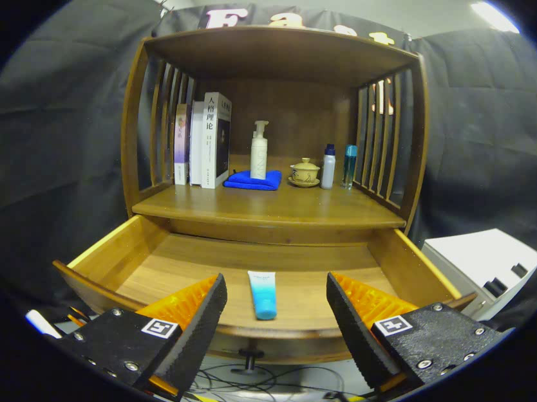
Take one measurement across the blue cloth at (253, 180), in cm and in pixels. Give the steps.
Actual size ≈ 13.3 cm
Edge pixels: (226, 180), (280, 180)
Apparent size = 280 − 226 = 54 px
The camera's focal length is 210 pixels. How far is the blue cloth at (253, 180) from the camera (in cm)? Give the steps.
Depth = focal length × actual size ÷ apparent size = 210 × 13.3 ÷ 54 = 51.7 cm
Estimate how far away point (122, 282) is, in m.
0.25
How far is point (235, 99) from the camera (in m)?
0.58
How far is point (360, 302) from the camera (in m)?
0.10
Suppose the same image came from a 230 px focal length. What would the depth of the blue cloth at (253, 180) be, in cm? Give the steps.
Depth = focal length × actual size ÷ apparent size = 230 × 13.3 ÷ 54 = 56.6 cm
